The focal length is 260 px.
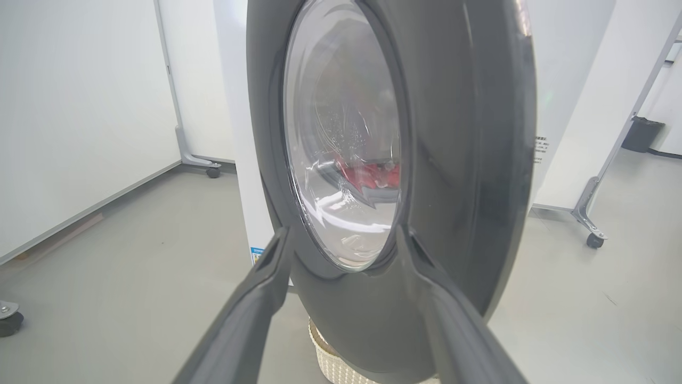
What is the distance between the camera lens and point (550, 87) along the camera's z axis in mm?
379

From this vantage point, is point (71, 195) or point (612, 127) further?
point (612, 127)

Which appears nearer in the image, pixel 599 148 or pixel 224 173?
pixel 599 148

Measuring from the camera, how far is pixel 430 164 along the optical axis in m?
0.116

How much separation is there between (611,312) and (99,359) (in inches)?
48.93

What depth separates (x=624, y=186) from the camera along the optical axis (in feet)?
4.907

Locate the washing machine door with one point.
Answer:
(389,160)

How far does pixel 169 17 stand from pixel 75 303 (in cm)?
99.4

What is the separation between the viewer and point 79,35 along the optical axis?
0.687 meters

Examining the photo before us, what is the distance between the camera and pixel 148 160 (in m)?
1.012

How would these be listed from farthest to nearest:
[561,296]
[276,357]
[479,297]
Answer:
1. [561,296]
2. [276,357]
3. [479,297]

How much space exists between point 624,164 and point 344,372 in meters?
2.640

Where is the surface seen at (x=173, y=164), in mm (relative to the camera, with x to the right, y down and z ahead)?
(-760, -181, 1169)

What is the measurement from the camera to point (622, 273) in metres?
0.827

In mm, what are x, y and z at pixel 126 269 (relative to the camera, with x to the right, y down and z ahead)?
(-594, 180, 700)

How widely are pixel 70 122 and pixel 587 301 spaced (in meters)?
1.567

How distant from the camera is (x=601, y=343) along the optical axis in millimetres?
600

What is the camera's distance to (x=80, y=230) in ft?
2.690
